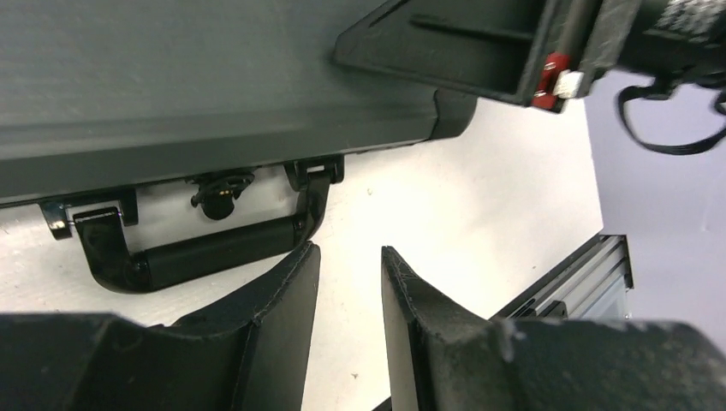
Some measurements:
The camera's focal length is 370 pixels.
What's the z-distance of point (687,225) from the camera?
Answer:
The depth is 0.52 metres.
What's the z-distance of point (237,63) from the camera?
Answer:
The depth is 0.15 metres.
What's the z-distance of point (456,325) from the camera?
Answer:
The depth is 0.07 metres.
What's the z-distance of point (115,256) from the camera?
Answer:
The depth is 0.18 metres.
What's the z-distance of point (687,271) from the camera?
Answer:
The depth is 0.54 metres.
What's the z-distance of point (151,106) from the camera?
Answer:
The depth is 0.13 metres.
